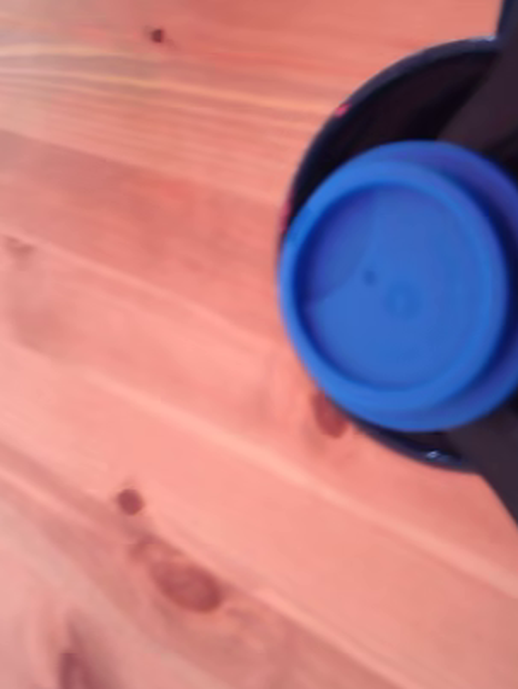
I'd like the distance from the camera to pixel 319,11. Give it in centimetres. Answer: 27 centimetres.
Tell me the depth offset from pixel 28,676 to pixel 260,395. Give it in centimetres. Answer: -7 centimetres.
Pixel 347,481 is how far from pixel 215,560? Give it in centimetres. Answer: 7 centimetres.
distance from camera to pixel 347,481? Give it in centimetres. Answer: 26 centimetres.
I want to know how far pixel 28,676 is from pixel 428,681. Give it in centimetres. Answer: 19 centimetres.
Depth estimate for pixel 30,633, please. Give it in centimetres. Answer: 35 centimetres.
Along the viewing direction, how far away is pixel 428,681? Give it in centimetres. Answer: 25 centimetres.
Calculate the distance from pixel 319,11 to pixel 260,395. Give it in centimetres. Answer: 14 centimetres.
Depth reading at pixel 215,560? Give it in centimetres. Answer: 30 centimetres.
